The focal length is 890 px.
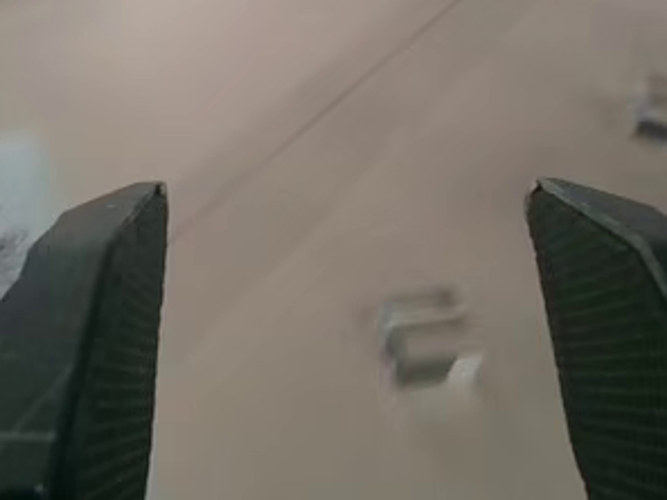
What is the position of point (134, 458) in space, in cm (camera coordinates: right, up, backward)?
(-1.7, -1.8, -7.7)

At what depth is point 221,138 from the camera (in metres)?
0.340

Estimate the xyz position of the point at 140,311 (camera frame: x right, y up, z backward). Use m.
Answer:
(-0.018, -0.006, -0.082)

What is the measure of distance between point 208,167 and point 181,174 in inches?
0.44

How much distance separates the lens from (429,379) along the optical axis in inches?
11.22

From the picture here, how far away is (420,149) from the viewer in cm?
36.3

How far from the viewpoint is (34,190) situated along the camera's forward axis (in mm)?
150

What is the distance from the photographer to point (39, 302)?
7.1 cm

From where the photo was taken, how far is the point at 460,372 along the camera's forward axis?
0.952 feet

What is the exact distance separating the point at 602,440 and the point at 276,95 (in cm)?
29.5

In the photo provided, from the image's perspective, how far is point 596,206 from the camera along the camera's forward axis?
9.2cm

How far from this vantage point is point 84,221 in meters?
0.084

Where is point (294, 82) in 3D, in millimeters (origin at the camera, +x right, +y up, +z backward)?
(-17, 72, -373)

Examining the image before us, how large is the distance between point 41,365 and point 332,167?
0.281m

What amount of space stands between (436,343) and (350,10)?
0.622ft

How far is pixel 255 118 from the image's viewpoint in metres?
0.352
